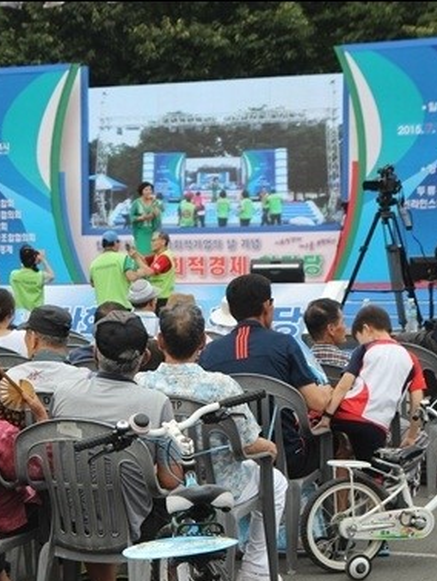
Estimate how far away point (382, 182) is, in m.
10.898
